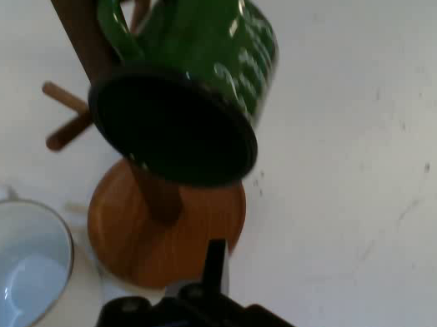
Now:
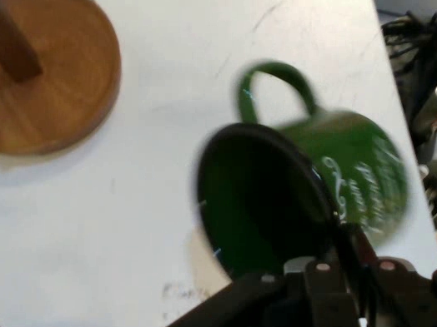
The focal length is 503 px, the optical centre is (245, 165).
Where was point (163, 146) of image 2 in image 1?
[309, 313]
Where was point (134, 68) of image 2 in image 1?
[289, 237]
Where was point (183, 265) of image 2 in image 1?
out of view
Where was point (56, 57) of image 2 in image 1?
[226, 219]
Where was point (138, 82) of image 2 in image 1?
[291, 250]
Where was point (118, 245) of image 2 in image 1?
out of view
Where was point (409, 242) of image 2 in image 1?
out of view
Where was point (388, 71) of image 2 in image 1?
out of view
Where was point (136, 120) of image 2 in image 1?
[286, 284]
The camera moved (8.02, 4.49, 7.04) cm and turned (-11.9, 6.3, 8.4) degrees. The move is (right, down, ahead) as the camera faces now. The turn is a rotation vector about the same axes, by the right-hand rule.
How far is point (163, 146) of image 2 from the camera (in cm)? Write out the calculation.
Same point in image 1: (309, 313)
Lens distortion: small
Without the rotation = (309, 313) rotated by (11.9, -6.3, -8.4) degrees = (265, 198)
Disparity in x = 265 - 163 = 102 px
Pixels from centre = 265 - 245 = 20 px
Depth = (focal length · move right - pixels from centre · move ahead) / disparity = (503 · 8.02 - 20 · 7.04) / 102 = (4034.06 - 140.8) / 102 = 3893.26 / 102 = 38.2 cm
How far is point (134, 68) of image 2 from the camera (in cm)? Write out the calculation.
Same point in image 1: (289, 237)
Lens distortion: small
Without the rotation = (289, 237) rotated by (11.9, -6.3, -8.4) degrees = (236, 129)
Disparity in x = 236 - 134 = 102 px
Pixels from centre = 236 - 245 = -9 px
Depth = (focal length · move right - pixels from centre · move ahead) / disparity = (503 · 8.02 - (-9) · 7.04) / 102 = (4034.06 - (-63.36)) / 102 = 4097.42 / 102 = 40.2 cm
